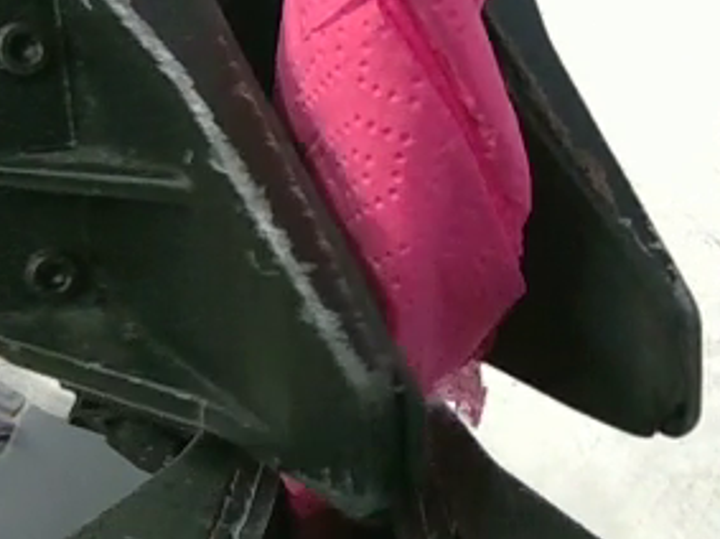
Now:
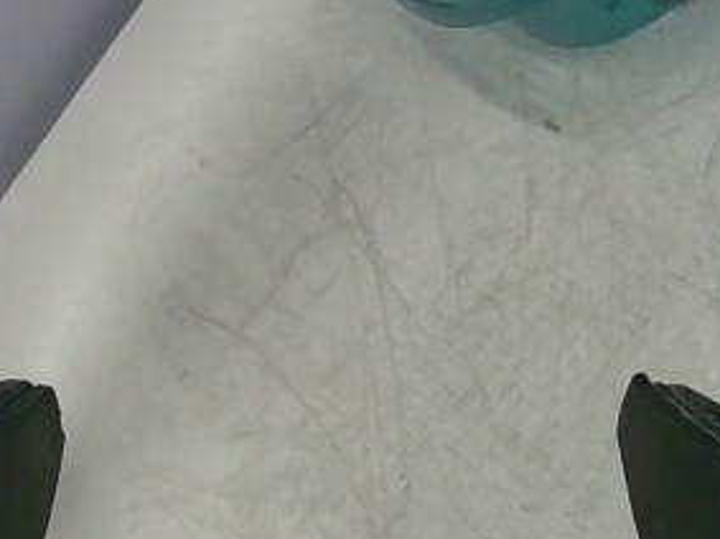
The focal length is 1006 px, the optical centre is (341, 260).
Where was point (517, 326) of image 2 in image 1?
out of view
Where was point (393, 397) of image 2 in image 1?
out of view
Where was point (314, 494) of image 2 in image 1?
out of view
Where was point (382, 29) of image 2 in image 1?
out of view
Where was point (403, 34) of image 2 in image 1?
out of view
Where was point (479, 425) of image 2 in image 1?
out of view
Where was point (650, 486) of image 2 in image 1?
on the gripper
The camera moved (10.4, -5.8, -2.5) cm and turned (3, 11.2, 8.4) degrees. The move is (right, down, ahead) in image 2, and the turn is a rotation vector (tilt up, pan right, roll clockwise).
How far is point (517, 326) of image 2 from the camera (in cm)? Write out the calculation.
Same point in image 1: out of view, so can't triangulate
Depth by eye ≈ 41.5 cm
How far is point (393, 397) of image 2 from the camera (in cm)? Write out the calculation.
Same point in image 1: out of view, so can't triangulate
Depth by eye ≈ 43.9 cm
